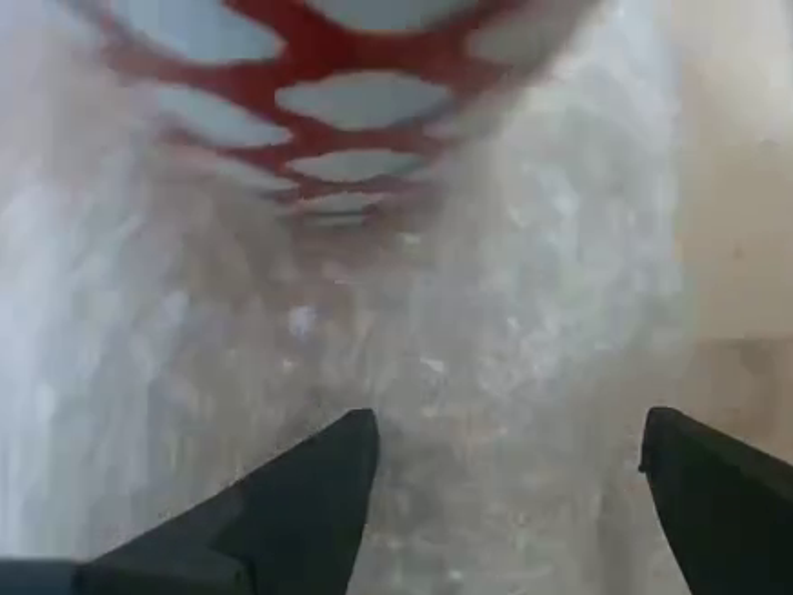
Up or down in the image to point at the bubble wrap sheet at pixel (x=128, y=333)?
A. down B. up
B. up

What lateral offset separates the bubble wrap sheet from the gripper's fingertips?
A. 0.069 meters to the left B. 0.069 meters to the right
A. 0.069 meters to the left

